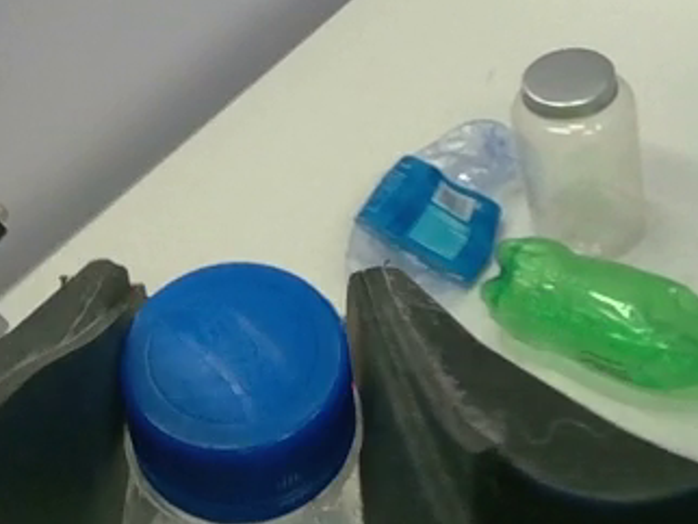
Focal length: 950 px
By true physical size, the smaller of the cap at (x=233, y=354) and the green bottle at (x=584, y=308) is the cap.
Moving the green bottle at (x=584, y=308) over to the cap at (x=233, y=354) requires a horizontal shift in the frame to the left.
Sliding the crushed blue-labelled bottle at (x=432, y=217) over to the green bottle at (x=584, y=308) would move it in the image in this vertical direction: down.
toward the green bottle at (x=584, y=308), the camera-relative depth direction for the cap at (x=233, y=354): farther
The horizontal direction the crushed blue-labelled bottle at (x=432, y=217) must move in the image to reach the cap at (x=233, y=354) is left.
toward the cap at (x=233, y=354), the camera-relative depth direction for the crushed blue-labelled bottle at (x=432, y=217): closer
